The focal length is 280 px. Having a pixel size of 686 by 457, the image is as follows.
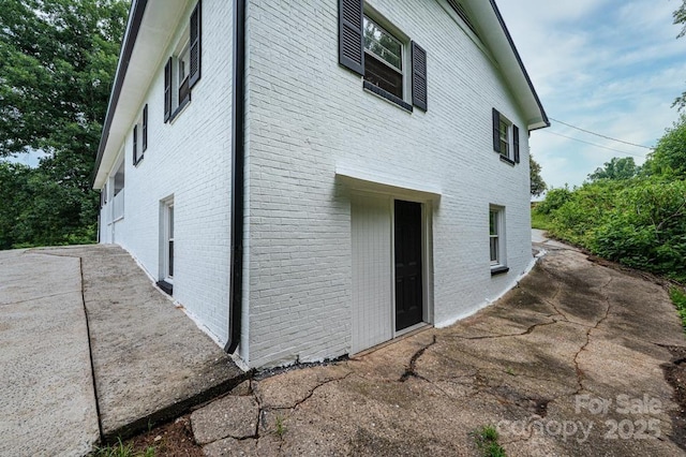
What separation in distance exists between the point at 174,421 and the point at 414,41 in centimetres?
569

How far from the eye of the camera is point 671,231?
812 cm

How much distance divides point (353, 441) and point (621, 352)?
424 cm

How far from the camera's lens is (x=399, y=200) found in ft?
14.6

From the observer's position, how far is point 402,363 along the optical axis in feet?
10.9

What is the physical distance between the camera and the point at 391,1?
4180mm

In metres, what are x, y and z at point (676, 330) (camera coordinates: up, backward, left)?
(-1.77, -4.78, -5.78)

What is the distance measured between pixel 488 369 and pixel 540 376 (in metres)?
0.55

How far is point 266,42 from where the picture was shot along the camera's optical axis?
108 inches

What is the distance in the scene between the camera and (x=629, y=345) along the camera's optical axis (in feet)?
13.4

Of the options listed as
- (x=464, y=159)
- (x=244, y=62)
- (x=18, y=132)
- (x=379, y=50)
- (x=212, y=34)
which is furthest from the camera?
(x=18, y=132)

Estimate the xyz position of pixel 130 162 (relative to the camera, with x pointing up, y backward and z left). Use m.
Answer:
(1.90, -7.97, 6.14)

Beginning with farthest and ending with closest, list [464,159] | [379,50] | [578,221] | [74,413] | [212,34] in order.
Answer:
[578,221] → [464,159] → [379,50] → [212,34] → [74,413]

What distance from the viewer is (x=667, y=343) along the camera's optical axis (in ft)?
14.0

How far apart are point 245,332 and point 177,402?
27.6 inches

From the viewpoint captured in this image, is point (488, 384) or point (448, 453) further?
point (488, 384)

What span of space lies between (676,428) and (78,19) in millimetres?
25676

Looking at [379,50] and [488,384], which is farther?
[379,50]

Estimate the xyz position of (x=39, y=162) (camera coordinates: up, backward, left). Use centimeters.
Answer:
(356, -1490, 1640)

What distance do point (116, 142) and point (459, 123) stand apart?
10666 millimetres

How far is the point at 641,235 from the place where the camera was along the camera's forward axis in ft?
27.3

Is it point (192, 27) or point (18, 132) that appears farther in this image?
point (18, 132)

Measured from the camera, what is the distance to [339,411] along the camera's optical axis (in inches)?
87.8
